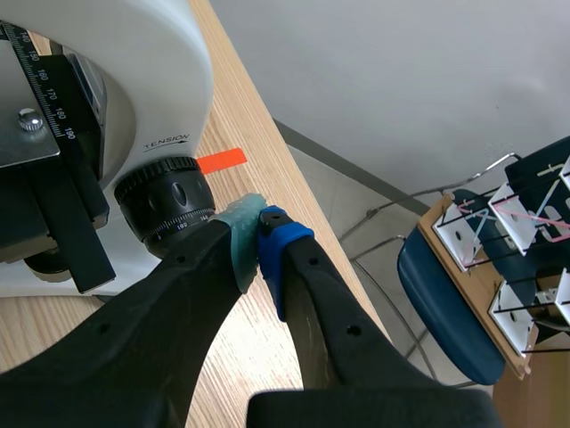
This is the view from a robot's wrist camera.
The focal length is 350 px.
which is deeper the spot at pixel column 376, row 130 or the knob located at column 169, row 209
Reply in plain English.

The spot at pixel column 376, row 130 is the farther one.

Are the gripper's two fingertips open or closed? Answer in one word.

Closed

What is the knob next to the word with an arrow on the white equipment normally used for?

It is turned to adjust the tension.

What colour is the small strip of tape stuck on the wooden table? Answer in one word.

Orange

